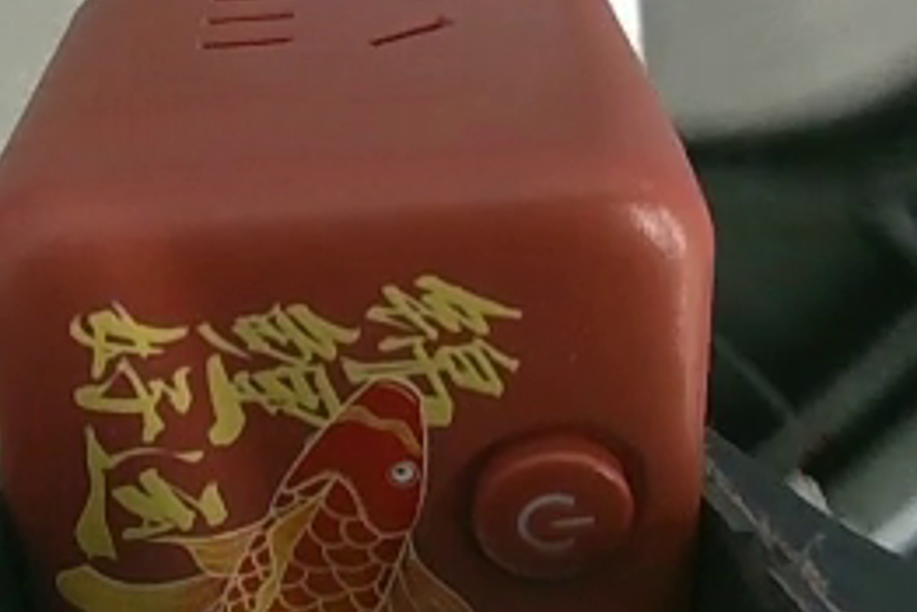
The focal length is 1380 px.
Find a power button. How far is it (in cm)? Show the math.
Pixel: (558, 505)
Edges: (474, 507), (635, 507)
Apparent span = 635 - 474 = 161 px
Actual span ~ 1.2 cm
Depth = focal length * actual span / apparent span = 1380 * 1.2 / 161 = 10.3 cm
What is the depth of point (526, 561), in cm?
10.7
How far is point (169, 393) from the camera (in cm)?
10.0
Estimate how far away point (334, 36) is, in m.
0.119
